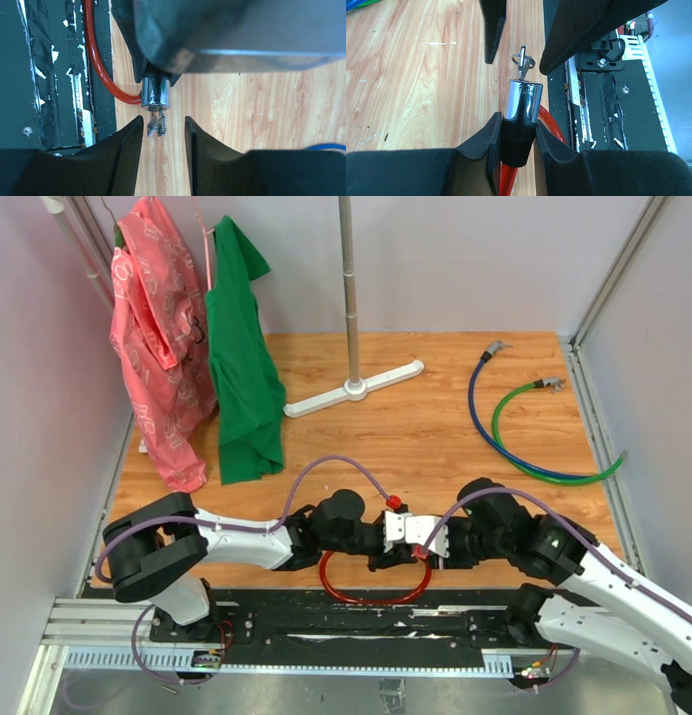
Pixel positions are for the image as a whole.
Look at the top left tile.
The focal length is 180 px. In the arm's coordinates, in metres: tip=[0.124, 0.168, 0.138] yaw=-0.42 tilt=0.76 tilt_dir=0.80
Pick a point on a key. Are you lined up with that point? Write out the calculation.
Key: at (158, 124)
Where the gripper would land if lowered vertically: (164, 119)
Offset right in the picture ≈ -0.005 m
Offset up in the picture ≈ -0.003 m
Picture right, in the arm's axes = (cos(yaw), sin(yaw)) = (cos(-0.42), sin(-0.42)) = (0.913, -0.408)
Picture up, in the arm's axes = (-sin(yaw), cos(yaw)) = (0.408, 0.913)
Move = offset right × picture right + offset up × picture up = -0.005 × (0.913, -0.408) + (-0.003) × (0.408, 0.913) = (-0.006, -0.001) m
New position = tip + move = (0.124, 0.168) + (-0.006, -0.001) = (0.118, 0.167) m
Length of the move = √((-0.006)² + (-0.001)²) = 0.006 m
Lined up (within 0.02 m)? 0.006 < 0.02, so yes
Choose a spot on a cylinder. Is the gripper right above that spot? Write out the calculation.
Cylinder: at (155, 96)
Where the gripper would land if lowered vertically: (164, 119)
Offset right in the picture ≈ -0.008 m
Offset up in the picture ≈ 0.021 m
Picture right, in the arm's axes = (cos(yaw), sin(yaw)) = (cos(-0.42), sin(-0.42)) = (0.913, -0.408)
Picture up, in the arm's axes = (-sin(yaw), cos(yaw)) = (0.408, 0.913)
Move = offset right × picture right + offset up × picture up = -0.008 × (0.913, -0.408) + 0.021 × (0.408, 0.913) = (0.001, 0.022) m
New position = tip + move = (0.124, 0.168) + (0.001, 0.022) = (0.125, 0.190) m
Length of the move = √(0.001² + 0.022²) = 0.022 m
Lined up (within 0.02 m)? 0.022 ≥ 0.02, so no
